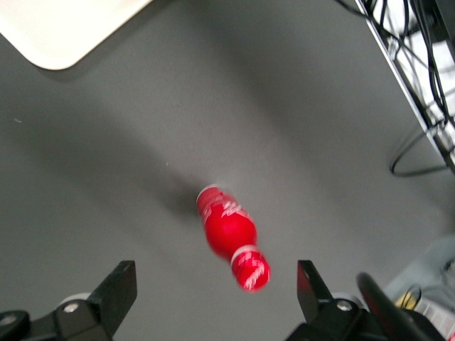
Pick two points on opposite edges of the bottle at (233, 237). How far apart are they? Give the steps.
Physical size ≈ 4.2 cm
Edges: (213, 250), (255, 224)
Size in pixels = √((255 − 213)² + (250 − 224)²) = 49 px
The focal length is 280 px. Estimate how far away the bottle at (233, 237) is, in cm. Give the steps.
Distance from the camera = focal length × physical size ÷ size in pixels = 280 × 4.2 ÷ 49 = 24.0 cm
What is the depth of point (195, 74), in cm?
34.1
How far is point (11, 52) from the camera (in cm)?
28.9
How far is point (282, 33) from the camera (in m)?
0.360
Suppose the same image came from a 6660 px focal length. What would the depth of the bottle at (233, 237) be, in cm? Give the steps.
Distance from the camera = focal length × physical size ÷ size in pixels = 6660 × 4.2 ÷ 49 = 570.9 cm
